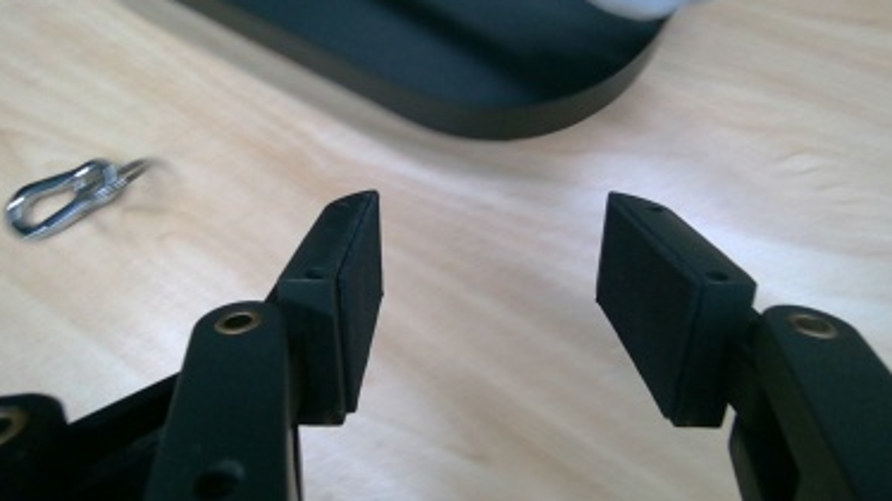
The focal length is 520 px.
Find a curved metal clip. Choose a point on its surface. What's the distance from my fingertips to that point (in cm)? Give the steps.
Where the fingertips would meet: at (490, 244), depth: about 11.2 cm
Curved metal clip: at (94, 182), depth: about 20.9 cm
Forward = object depth - fingertip depth = 20.9 - 11.2 = 9.7 cm
Right of the fingertips: about -15.3 cm
Down from the fingertips: about -1.9 cm
Straight-line distance = sqrt(forward^2 + right^2 + down^2) = sqrt(9.7^2 + (-15.3)^2 + (-1.9)^2) = 18.2 cm
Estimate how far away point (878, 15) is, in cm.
21.6
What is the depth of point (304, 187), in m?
0.21
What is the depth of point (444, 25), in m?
0.23
